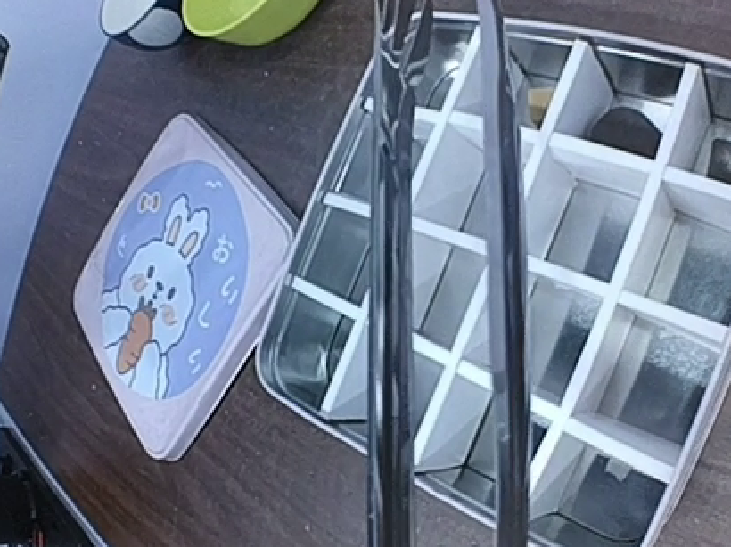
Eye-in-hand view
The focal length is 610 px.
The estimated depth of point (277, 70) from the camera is 38.4 centimetres.
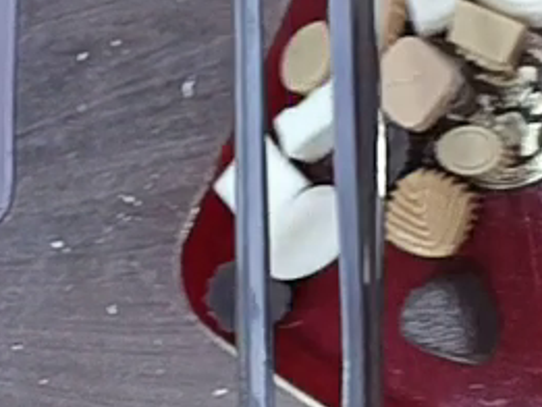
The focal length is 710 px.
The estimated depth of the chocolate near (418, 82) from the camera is 21.8 centimetres.
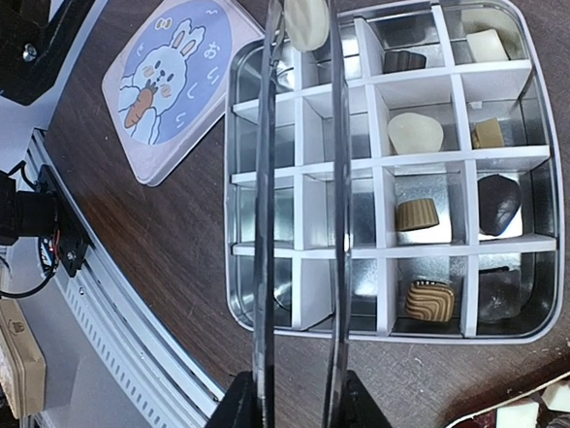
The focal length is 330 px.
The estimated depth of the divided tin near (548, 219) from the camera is 13.3 centimetres.
